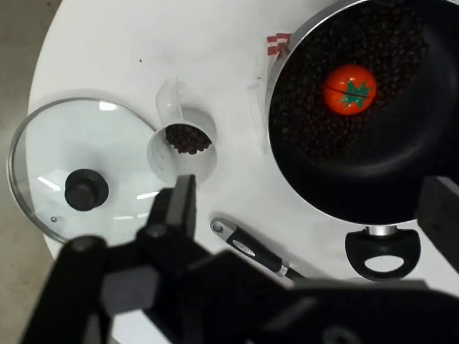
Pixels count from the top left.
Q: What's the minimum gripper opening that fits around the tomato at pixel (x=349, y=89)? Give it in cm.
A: ~6.3cm
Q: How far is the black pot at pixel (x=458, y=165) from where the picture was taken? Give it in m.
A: ~0.443m
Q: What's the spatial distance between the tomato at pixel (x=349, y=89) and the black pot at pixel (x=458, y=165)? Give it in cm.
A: ~14.6cm
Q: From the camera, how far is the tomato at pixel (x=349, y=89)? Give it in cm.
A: ~49.5cm
